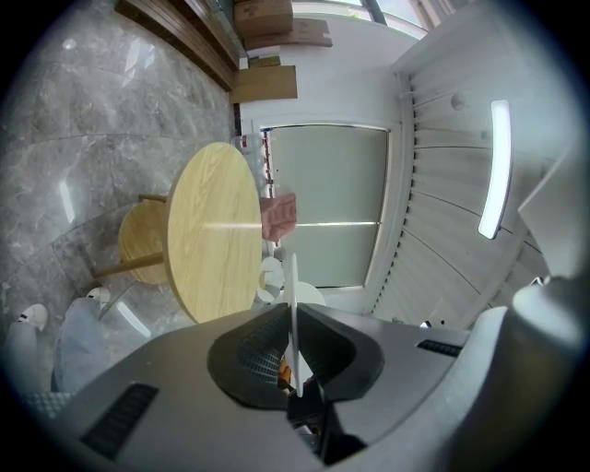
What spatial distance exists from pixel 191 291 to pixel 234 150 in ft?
1.339

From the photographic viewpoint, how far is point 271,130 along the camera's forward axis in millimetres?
1881

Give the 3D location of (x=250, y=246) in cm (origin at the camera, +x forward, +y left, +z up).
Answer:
(54.6, 16.8, -4.2)

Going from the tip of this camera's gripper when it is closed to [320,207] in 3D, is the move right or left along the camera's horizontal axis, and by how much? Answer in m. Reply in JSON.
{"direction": "right", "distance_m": 0.489}

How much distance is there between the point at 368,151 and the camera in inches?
78.22

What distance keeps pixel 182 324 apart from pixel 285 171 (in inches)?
91.30

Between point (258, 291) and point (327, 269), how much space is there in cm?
157.2

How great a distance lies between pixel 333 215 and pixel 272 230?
3.741 feet

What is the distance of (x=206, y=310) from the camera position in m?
0.243

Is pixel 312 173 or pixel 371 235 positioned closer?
pixel 312 173

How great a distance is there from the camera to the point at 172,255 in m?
0.174

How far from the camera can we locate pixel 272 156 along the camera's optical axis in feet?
6.775

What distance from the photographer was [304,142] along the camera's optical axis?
77.61 inches

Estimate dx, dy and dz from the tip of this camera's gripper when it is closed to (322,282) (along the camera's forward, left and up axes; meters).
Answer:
(3.031, -0.694, -1.036)

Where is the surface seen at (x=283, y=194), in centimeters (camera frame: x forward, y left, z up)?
(230.8, 14.9, 71.8)

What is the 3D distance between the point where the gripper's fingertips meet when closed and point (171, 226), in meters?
0.213

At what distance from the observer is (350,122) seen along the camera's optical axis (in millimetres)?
1694

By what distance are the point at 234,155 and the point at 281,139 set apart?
2026 mm

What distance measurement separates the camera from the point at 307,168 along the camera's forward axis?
7.013 ft

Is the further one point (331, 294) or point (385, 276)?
point (331, 294)

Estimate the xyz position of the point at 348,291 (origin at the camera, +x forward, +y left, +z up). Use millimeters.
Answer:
(3146, -1363, -1361)

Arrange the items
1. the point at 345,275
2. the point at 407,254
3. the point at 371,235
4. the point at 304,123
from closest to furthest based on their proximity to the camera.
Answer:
1. the point at 304,123
2. the point at 407,254
3. the point at 371,235
4. the point at 345,275

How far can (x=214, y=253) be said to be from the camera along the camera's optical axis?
29.4 cm

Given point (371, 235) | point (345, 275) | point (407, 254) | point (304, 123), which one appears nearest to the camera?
point (304, 123)

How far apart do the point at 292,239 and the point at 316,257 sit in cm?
65.5

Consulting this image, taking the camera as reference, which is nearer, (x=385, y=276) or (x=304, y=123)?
(x=304, y=123)

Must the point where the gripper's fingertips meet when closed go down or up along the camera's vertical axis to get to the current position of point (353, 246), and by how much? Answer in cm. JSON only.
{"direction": "down", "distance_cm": 16.0}
